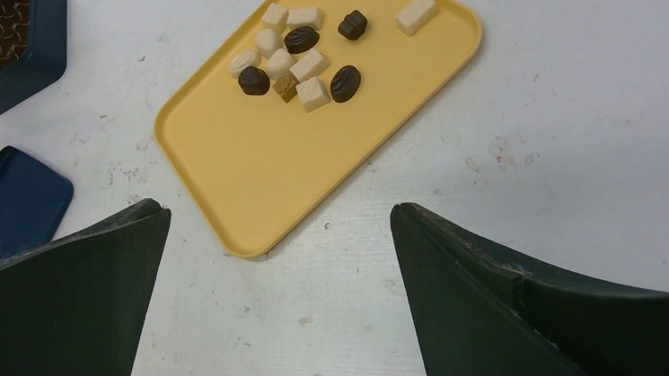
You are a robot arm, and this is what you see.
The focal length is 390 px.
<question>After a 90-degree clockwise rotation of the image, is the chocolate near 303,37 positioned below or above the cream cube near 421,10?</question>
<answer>above</answer>
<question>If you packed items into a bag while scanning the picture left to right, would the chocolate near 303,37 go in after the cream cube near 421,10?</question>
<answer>no</answer>
